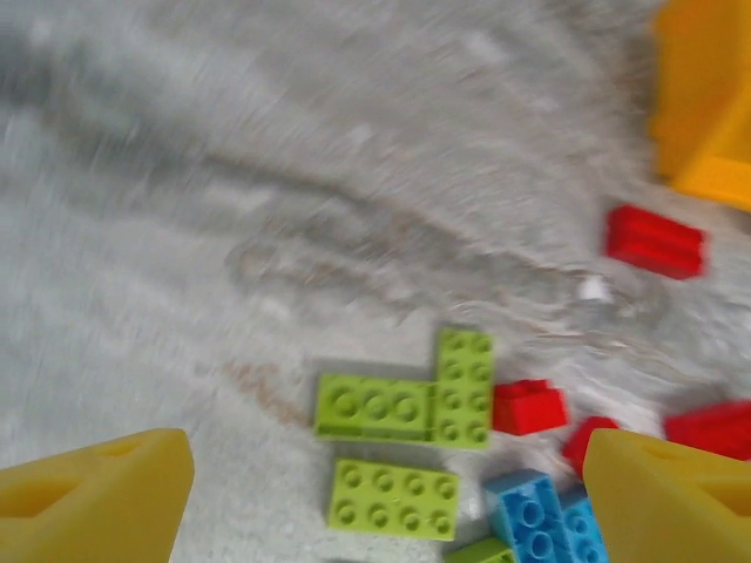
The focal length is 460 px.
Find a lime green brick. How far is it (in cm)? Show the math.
Location: (465, 351)
Edges: (462, 447), (466, 331)
Size in the image = sqrt((466 - 462)^2 + (447 - 331)^2) = 116 px
True size ≈ 6.2 cm
Distance = focal length * true size / size in the image = 460 * 6.2 / 116 = 24.6 cm
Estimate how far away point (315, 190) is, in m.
0.264
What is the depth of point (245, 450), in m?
0.230
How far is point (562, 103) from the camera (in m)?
0.319
